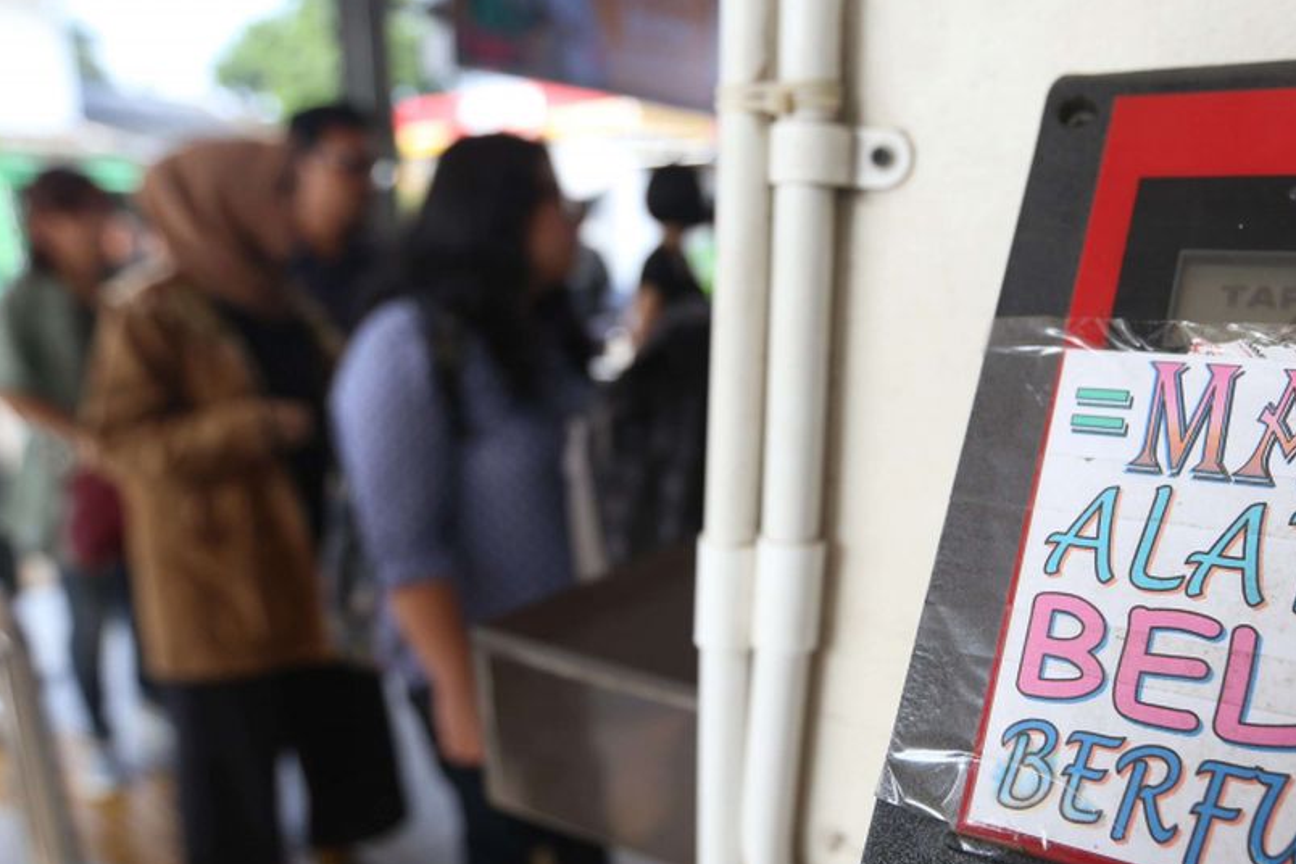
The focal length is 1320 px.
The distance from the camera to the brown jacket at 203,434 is 83 in.
